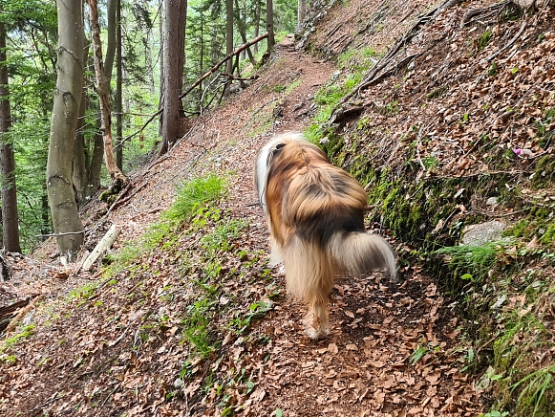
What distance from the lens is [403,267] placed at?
442 centimetres

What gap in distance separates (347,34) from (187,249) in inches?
409

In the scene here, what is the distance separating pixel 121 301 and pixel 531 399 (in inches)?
197

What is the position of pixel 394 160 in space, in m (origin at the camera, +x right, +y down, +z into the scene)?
(1.34, -0.54, 5.26)

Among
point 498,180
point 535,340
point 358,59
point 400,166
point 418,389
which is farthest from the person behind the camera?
point 358,59

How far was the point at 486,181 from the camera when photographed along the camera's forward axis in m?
4.06

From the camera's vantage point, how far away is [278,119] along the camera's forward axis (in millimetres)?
10040

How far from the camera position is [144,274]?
6405 millimetres

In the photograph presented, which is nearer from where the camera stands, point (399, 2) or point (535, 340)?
point (535, 340)

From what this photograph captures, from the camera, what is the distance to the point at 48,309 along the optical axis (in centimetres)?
729

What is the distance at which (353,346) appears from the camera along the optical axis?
389cm

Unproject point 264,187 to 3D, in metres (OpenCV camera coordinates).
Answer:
(-0.12, -0.20, 5.05)

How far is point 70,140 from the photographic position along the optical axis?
880cm

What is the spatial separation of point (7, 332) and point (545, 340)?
7.63 metres

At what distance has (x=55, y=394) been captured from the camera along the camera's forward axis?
542 centimetres

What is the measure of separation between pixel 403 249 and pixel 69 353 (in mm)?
4240

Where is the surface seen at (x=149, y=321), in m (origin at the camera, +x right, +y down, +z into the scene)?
(-1.43, 1.30, 5.41)

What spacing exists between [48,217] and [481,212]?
1870cm

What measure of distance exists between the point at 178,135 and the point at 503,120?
11103 mm

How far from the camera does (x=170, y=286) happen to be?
5704 millimetres

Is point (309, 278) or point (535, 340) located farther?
point (309, 278)

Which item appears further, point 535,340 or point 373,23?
point 373,23

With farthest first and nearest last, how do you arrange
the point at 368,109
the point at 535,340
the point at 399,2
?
1. the point at 399,2
2. the point at 368,109
3. the point at 535,340
